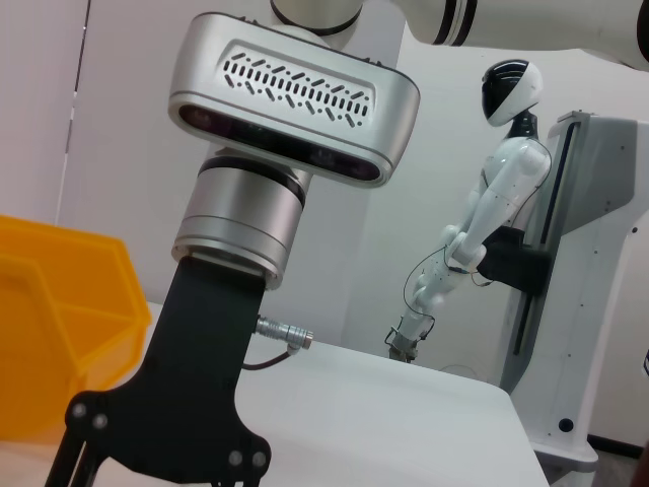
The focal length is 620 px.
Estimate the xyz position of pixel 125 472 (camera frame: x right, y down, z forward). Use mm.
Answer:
(-120, 141, 388)

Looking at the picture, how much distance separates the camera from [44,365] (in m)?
0.377

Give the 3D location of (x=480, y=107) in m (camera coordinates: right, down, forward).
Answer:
(0.640, -0.549, 2.449)

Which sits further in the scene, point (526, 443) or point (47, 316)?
point (526, 443)

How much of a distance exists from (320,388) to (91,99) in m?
0.487

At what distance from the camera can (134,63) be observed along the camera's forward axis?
795 mm

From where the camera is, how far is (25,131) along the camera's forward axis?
0.726m

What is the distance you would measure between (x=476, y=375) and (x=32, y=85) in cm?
189.7

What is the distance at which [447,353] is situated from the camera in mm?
2272

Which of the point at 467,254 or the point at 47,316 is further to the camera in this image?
the point at 467,254

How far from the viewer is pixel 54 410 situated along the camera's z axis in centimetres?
38.3

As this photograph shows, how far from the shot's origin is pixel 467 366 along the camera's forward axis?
225.6cm

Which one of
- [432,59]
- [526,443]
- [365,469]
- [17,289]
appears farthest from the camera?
[432,59]

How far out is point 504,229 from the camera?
1940 mm

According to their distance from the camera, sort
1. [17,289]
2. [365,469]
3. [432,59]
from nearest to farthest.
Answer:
[17,289]
[365,469]
[432,59]

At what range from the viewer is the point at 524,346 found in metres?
1.947

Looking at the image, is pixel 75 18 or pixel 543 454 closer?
pixel 75 18

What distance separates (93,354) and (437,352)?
1.994 meters

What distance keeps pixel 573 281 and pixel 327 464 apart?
5.343 feet

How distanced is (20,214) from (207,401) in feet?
1.989

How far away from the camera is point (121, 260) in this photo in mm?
494

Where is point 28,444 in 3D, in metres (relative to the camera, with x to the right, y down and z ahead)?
(-0.183, 0.126, 0.396)

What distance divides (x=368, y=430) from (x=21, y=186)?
0.507 meters
